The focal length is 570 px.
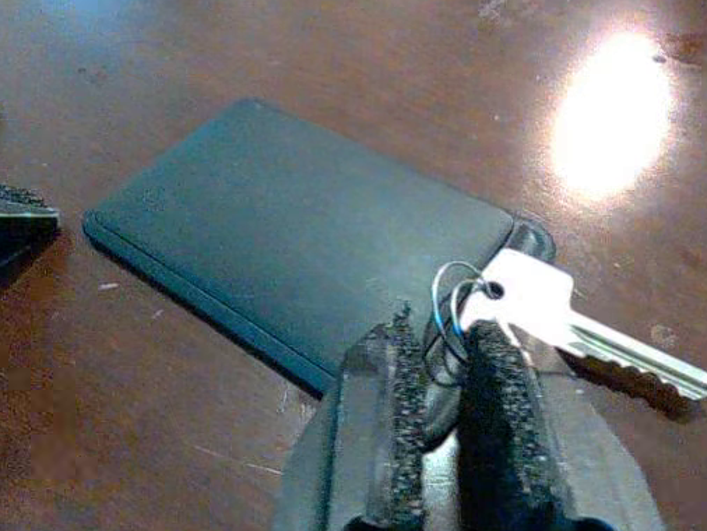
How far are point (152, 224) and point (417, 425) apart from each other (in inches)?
3.60

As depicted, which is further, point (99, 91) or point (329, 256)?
point (99, 91)

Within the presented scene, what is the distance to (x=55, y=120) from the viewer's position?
171mm

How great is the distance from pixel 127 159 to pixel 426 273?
0.294 feet

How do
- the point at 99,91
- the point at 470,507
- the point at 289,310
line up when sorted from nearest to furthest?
the point at 470,507 < the point at 289,310 < the point at 99,91

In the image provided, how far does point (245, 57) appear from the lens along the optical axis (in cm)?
18.9

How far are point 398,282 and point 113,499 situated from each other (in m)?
0.068

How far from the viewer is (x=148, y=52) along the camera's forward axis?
0.632 feet

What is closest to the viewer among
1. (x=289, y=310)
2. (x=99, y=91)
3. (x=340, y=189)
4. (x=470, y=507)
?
(x=470, y=507)

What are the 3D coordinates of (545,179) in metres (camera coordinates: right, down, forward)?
(0.051, -0.023, 0.148)

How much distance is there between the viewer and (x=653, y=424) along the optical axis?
105mm

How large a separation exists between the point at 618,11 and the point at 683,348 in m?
0.148

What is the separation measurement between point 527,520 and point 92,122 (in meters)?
0.158

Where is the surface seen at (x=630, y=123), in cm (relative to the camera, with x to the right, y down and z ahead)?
(8.2, -4.2, 16.3)

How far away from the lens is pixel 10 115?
174mm

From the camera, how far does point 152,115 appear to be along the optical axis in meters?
0.171

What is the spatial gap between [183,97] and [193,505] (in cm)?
12.2

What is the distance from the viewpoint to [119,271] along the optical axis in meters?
0.136

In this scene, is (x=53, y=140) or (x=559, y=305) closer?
(x=559, y=305)

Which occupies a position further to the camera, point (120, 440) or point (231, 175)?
point (231, 175)

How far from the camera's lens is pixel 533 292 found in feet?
0.402

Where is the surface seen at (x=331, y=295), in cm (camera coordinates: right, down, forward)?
(-0.4, 0.6, 12.2)

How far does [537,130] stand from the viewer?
0.530ft
